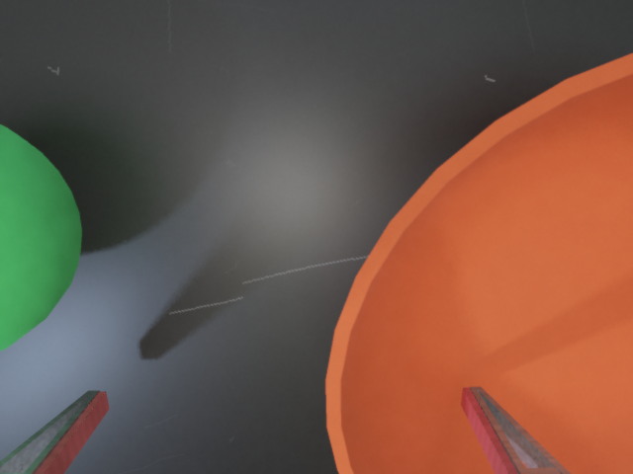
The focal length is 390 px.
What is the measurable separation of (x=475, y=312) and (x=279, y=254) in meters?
0.059

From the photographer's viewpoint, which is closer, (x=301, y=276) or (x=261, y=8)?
(x=261, y=8)

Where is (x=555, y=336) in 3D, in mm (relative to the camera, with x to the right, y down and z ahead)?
(71, 29, 116)

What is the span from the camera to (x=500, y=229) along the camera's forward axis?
106 mm

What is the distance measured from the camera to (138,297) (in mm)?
118

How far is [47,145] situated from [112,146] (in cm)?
1.7

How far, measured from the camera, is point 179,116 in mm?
102

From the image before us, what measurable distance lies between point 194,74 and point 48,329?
91 millimetres

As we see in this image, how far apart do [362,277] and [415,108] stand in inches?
2.07

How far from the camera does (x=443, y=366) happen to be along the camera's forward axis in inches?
4.68

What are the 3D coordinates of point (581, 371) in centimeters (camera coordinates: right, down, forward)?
(8.1, 4.1, 11.9)

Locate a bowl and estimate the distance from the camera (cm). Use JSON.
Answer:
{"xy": [500, 296], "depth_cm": 11.2}

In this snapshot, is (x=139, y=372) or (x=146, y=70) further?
(x=139, y=372)

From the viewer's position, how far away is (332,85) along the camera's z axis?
0.099 m

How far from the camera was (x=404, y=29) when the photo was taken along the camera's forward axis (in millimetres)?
95

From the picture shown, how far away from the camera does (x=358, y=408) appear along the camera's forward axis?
3.67 inches

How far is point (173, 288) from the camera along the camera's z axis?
0.117 meters
